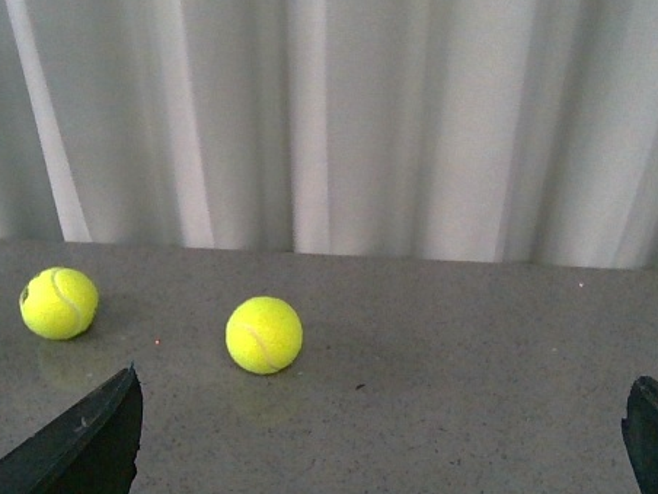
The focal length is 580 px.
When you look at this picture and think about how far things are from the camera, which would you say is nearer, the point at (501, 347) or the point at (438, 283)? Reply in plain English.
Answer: The point at (501, 347) is closest.
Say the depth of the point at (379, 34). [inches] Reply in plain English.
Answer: The camera is 23.7 in from the point at (379, 34).
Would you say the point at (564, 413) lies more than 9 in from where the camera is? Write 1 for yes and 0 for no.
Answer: 1
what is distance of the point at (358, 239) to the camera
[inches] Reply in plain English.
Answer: It's roughly 28.6 in from the lens.
